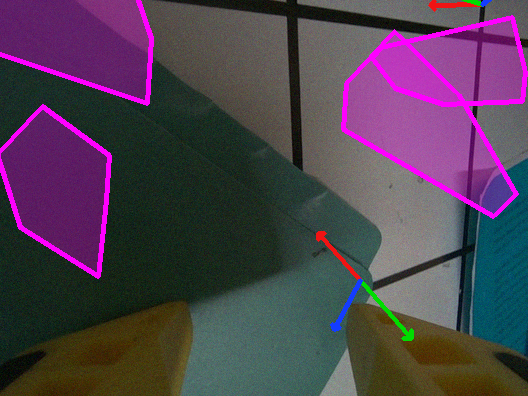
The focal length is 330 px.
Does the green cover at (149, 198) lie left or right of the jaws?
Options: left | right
left
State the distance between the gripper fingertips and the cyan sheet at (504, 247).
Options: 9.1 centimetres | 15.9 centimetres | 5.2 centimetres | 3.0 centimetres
15.9 centimetres
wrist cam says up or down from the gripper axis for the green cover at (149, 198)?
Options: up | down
up
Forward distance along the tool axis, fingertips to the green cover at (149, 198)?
0.6 centimetres
